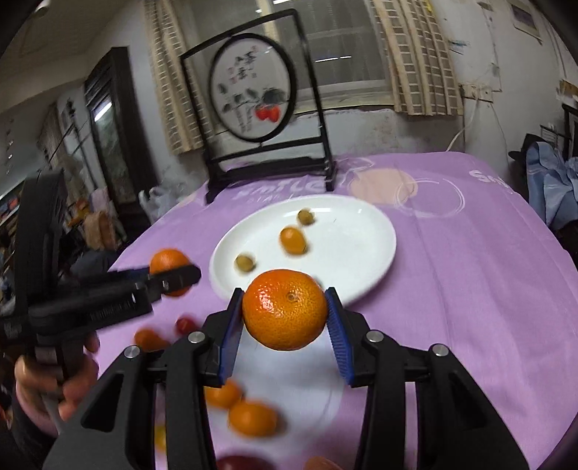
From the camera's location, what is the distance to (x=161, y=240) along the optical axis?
464mm

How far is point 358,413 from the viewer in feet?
0.450

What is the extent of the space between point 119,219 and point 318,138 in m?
1.975

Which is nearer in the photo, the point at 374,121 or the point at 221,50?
the point at 221,50

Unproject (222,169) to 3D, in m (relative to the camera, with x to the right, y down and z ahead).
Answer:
(-0.207, -0.206, 0.669)

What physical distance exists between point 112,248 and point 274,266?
190.0cm

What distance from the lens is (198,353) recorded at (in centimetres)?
6.7

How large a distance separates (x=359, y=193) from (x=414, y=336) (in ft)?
1.073

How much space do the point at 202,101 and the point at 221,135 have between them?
25.4cm

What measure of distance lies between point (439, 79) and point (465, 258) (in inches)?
35.05

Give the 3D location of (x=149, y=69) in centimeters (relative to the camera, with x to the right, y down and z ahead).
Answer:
(-96.7, -115.7, 103.8)

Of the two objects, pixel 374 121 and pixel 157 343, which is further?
pixel 374 121

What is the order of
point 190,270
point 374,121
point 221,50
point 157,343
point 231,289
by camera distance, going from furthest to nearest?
point 374,121 > point 221,50 > point 231,289 > point 157,343 > point 190,270

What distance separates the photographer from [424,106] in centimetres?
69.6

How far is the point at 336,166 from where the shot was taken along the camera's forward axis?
58.7 cm

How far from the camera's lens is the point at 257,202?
505 mm

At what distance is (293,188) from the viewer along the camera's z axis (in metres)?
0.534

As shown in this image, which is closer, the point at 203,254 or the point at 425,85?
the point at 203,254

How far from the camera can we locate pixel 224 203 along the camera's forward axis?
0.553m

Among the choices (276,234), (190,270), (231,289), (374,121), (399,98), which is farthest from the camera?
(374,121)

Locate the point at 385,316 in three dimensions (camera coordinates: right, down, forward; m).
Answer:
(0.102, 0.086, 0.213)

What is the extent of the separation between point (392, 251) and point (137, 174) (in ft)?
5.485

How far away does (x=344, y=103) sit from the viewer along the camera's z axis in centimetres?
97.0
